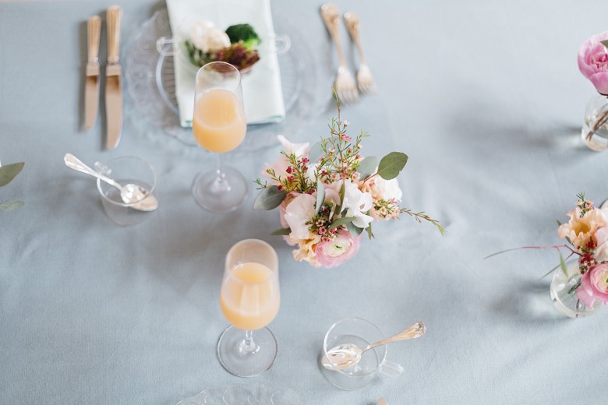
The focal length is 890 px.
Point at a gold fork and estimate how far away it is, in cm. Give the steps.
Pixel: (362, 65)
Endpoints: (349, 11), (369, 93)
Span in pixels = sqrt((369 - 349)^2 + (93 - 11)^2) = 84 px
Actual span ≈ 12.9 cm
Distance from the camera = focal length * actual span / span in pixels = 890 * 12.9 / 84 = 136.7 cm
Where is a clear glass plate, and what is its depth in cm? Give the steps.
Pixel: (163, 93)
Endpoints: (125, 86), (330, 93)
Span in pixels = sqrt((330 - 125)^2 + (93 - 86)^2) = 205 px
Actual span ≈ 30.5 cm
Distance from the camera = focal length * actual span / span in pixels = 890 * 30.5 / 205 = 132.4 cm
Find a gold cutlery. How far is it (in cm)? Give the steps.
Pixel: (113, 79)
Endpoints: (113, 147), (114, 5)
Span in pixels = sqrt((114 - 113)^2 + (147 - 5)^2) = 142 px
Actual span ≈ 20.8 cm
Distance from the camera = focal length * actual span / span in pixels = 890 * 20.8 / 142 = 130.4 cm
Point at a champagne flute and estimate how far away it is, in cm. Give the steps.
Pixel: (219, 135)
Endpoints: (217, 61), (220, 211)
Span in pixels = sqrt((220 - 217)^2 + (211 - 61)^2) = 150 px
Actual span ≈ 19.8 cm
Distance from the camera = focal length * actual span / span in pixels = 890 * 19.8 / 150 = 117.5 cm
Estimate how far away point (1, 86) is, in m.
1.290
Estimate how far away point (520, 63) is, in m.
1.383
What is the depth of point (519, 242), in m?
1.236
